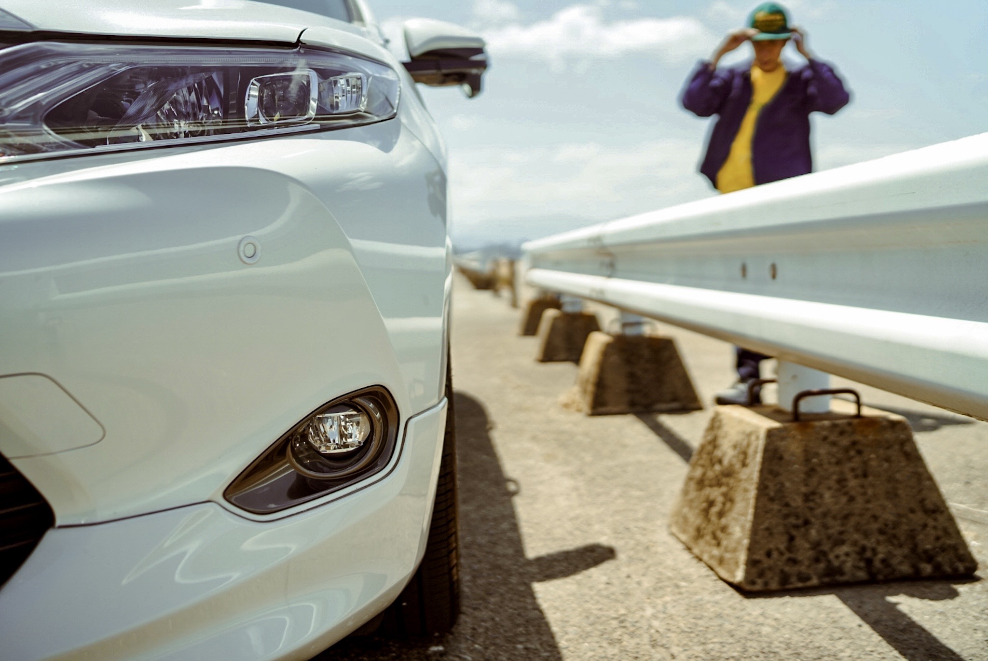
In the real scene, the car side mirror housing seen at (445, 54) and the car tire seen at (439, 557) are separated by 4 feet, point to point.
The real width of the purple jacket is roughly 2 feet.
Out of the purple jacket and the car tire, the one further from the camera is the purple jacket.
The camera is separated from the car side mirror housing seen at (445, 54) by 8 feet.
